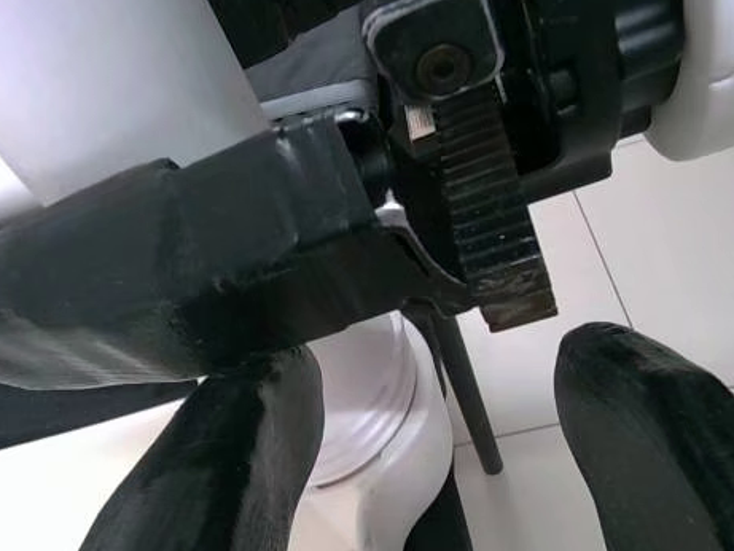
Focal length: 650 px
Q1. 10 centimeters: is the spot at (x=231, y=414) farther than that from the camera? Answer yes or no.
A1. no

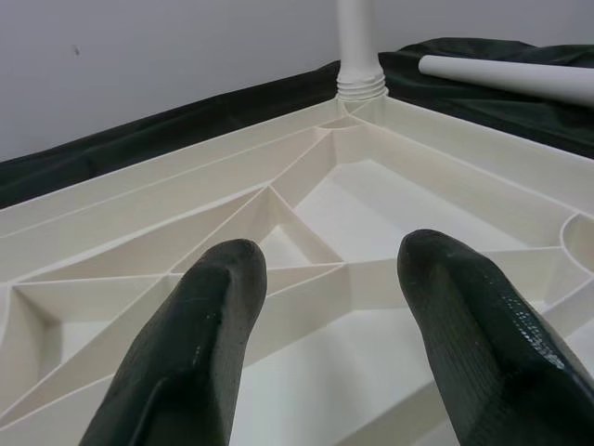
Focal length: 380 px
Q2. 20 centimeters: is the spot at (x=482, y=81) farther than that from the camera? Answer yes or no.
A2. yes

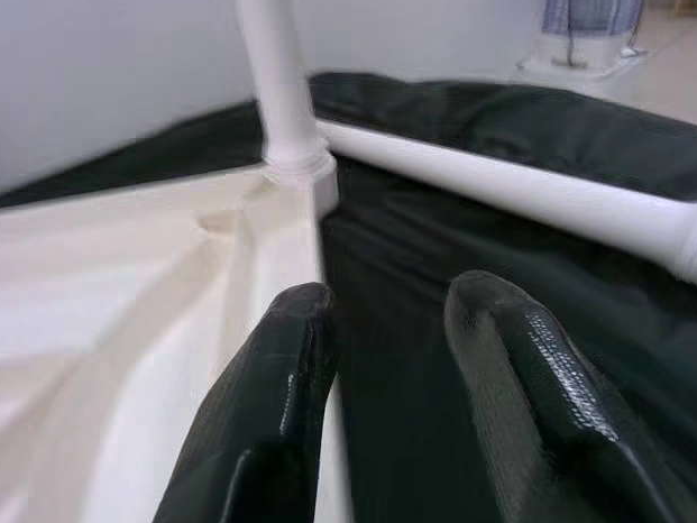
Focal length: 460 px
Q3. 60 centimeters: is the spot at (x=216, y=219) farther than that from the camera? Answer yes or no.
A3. no

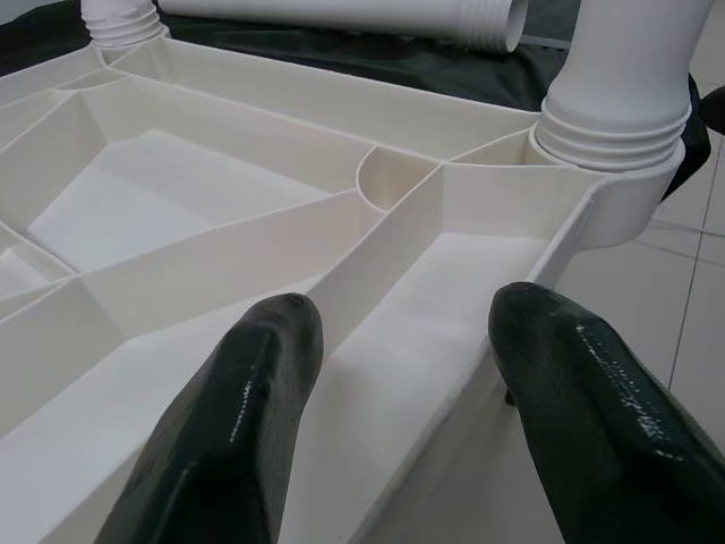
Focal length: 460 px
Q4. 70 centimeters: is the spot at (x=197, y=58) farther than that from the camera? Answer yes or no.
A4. no

